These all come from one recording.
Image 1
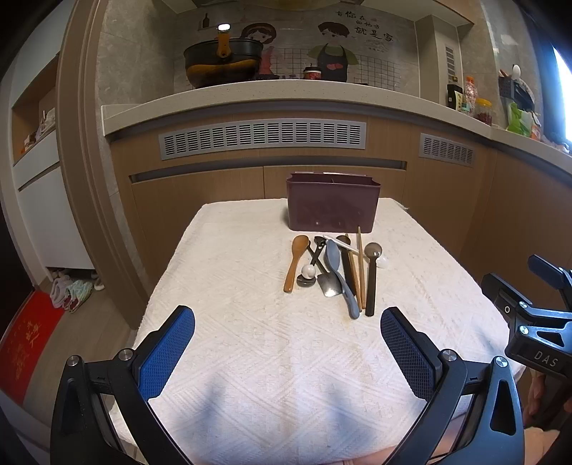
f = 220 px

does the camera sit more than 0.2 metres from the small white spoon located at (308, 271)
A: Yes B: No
A
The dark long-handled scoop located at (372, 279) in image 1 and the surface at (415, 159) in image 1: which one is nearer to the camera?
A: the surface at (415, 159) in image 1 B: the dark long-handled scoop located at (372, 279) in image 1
B
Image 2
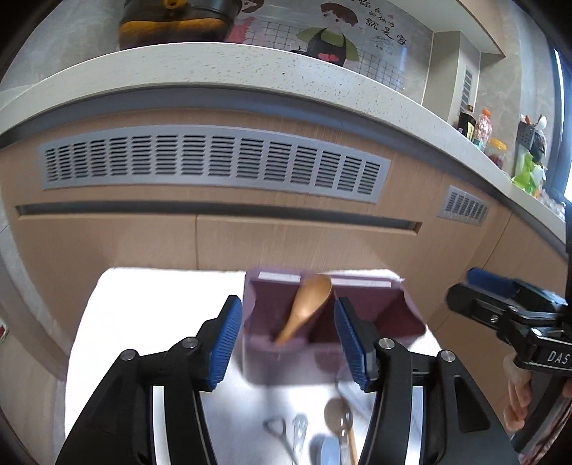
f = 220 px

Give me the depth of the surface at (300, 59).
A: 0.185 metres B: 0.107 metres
A
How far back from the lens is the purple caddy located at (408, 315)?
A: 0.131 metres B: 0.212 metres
B
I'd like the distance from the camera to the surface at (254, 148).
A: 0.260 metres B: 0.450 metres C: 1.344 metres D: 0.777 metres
A
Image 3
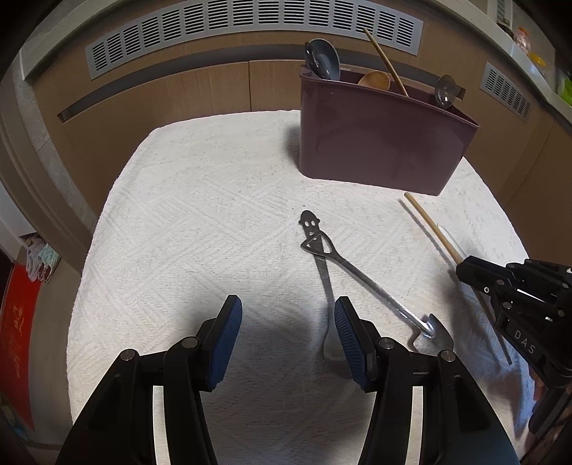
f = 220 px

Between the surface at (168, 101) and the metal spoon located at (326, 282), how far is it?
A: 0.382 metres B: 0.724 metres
A
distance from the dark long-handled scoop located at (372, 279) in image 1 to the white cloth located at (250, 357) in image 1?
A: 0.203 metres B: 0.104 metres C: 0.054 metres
A
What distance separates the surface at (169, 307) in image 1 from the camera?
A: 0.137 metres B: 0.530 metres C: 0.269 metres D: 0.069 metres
C
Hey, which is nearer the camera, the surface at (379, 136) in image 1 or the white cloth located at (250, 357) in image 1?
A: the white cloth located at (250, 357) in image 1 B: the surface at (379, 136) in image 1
A
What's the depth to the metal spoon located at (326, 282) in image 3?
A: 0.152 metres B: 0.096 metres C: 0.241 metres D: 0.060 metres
A
